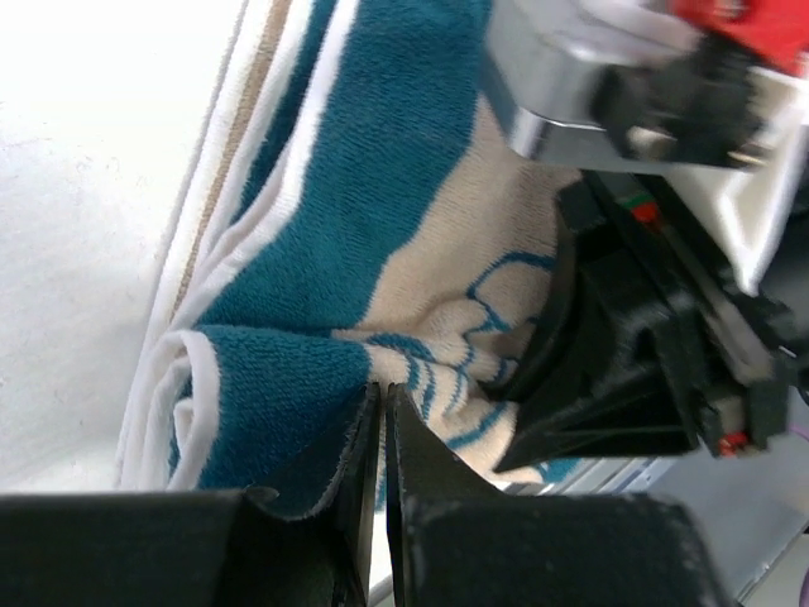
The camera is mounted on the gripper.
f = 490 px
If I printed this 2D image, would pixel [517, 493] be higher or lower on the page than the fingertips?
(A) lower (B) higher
A

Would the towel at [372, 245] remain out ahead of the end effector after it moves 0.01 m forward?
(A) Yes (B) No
A

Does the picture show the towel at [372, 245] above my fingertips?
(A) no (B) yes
B

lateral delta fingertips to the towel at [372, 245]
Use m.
left: 0.004 m

